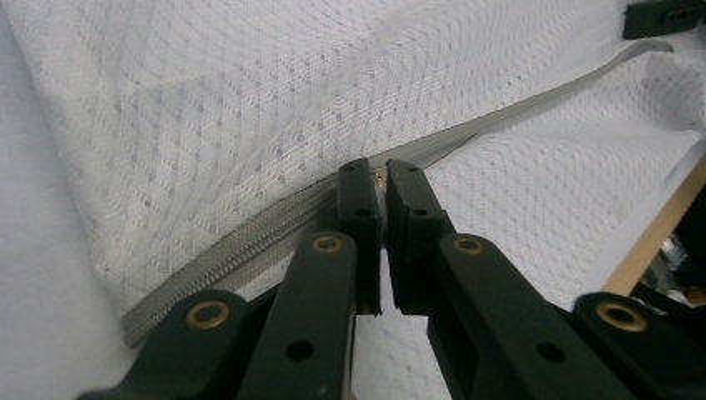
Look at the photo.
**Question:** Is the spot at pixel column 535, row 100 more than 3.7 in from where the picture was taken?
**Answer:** yes

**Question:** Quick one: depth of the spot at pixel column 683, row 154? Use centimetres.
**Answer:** 25.1 cm

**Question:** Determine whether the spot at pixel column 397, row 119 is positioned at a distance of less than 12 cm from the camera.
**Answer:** no

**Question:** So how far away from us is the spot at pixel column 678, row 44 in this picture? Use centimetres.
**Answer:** 26.3 cm

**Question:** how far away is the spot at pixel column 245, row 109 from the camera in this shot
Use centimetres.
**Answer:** 12.3 cm

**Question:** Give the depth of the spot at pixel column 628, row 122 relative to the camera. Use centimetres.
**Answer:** 23.7 cm

